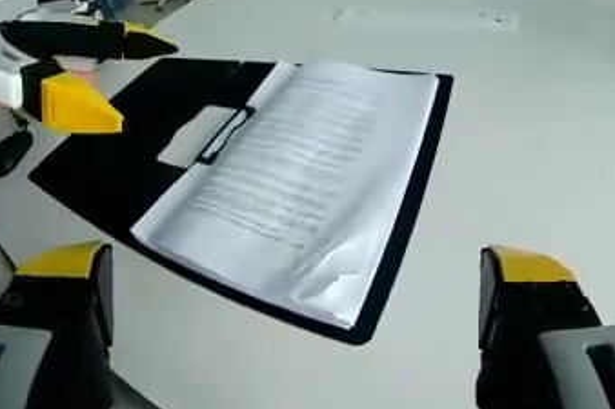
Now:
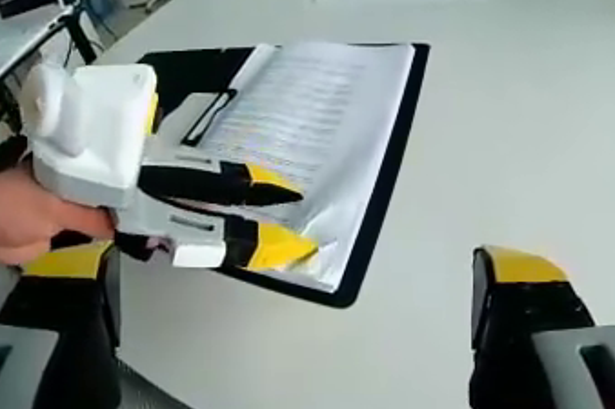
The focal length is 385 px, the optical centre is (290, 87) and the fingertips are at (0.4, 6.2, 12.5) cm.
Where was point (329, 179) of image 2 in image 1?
[348, 208]
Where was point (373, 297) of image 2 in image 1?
[389, 334]
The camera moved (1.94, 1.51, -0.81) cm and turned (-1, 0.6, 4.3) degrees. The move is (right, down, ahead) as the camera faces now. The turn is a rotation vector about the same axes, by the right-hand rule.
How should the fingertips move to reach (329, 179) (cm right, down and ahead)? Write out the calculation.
In image 1: (348, 208)
Lens distortion: too large to triangulate
Estimated depth ~ 30.1 cm
Right of the camera ~ 3.1 cm
Down from the camera ~ 7.4 cm
Offset = (right, down, depth) - fingertips = (3.1, 7.4, 30.1) - (0.4, 6.2, 12.5) = (2.7, 1.2, 17.6) cm
If I closed now, would that point be between the fingertips? no
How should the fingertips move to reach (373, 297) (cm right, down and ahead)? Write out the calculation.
In image 1: (389, 334)
Lens distortion: too large to triangulate
Estimated depth ~ 21.6 cm
Right of the camera ~ 5.3 cm
Down from the camera ~ 13.4 cm
Offset = (right, down, depth) - fingertips = (5.3, 13.4, 21.6) - (0.4, 6.2, 12.5) = (4.9, 7.2, 9.1) cm
If I closed now, would that point be between the fingertips? no
